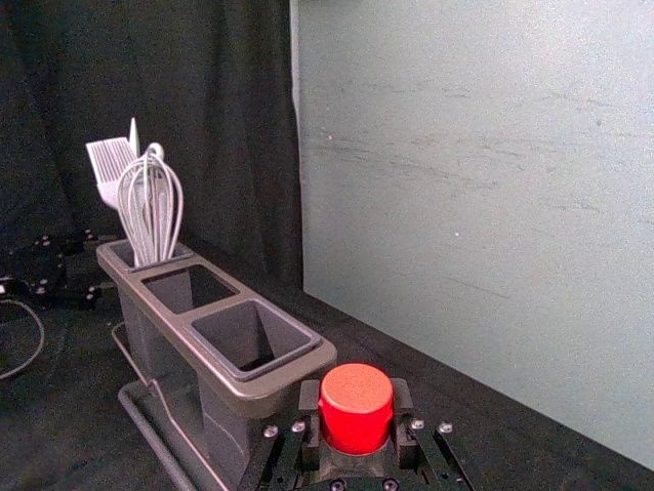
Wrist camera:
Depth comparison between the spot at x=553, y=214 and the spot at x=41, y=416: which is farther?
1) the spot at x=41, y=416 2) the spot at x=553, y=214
2) the spot at x=553, y=214

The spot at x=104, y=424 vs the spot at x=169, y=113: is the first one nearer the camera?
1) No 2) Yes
2) Yes

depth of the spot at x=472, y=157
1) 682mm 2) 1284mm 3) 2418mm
1) 682mm

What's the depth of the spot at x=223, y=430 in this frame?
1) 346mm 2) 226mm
2) 226mm

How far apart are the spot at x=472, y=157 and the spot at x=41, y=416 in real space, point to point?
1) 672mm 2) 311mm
1) 672mm

